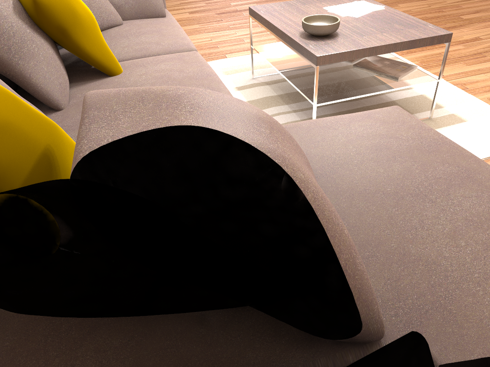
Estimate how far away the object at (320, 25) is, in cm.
249.3
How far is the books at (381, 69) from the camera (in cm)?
279.7
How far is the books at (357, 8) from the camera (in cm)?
290.2
